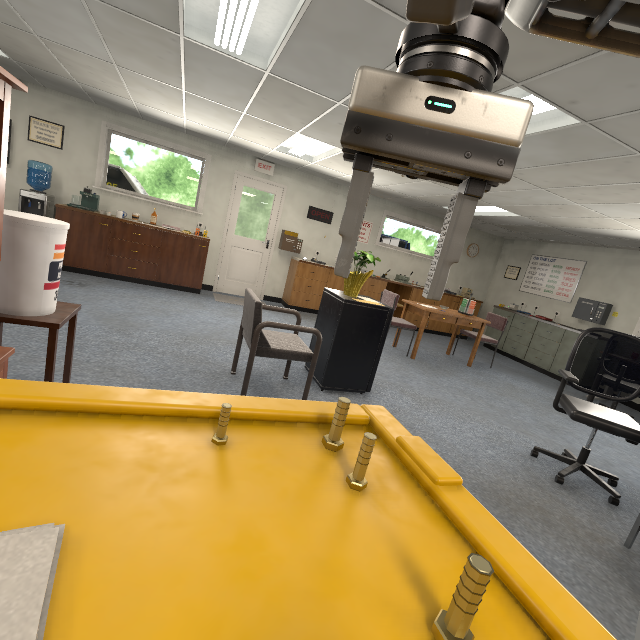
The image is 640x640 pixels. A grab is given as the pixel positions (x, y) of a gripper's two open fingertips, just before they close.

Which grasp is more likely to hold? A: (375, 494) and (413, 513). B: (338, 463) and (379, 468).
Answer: B

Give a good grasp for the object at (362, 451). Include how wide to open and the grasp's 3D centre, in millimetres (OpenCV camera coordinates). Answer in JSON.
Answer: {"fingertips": [[335, 465], [384, 471]], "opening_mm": 43, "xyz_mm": [33, 122, 296]}

